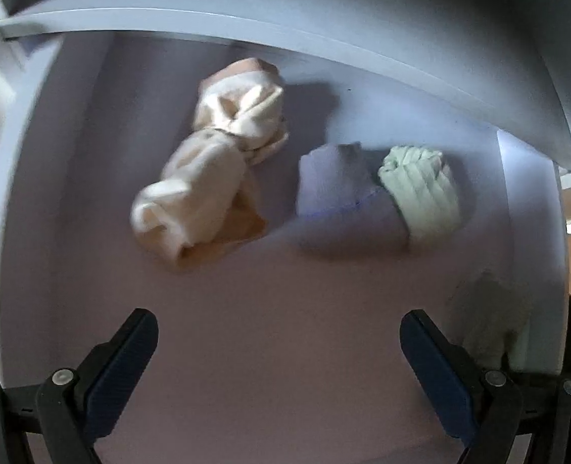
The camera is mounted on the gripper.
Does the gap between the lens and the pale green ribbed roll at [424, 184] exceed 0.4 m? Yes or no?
No
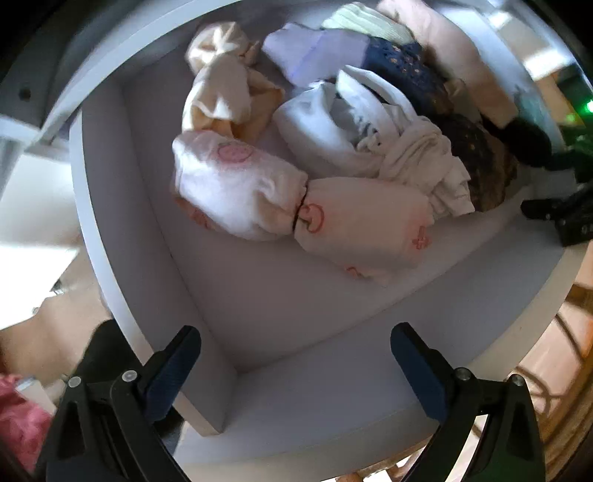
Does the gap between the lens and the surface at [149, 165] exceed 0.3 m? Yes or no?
No
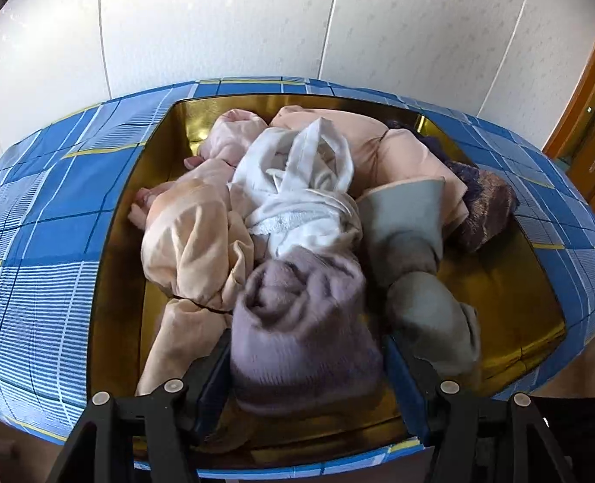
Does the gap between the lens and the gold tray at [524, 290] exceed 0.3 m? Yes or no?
No
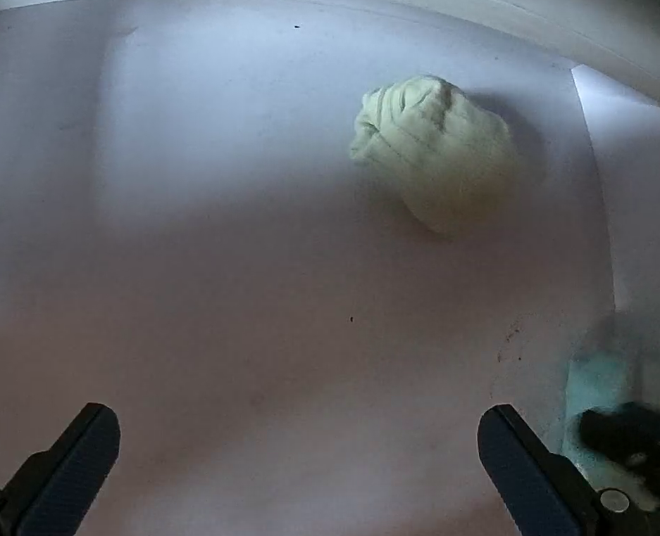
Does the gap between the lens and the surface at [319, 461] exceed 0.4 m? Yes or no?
No
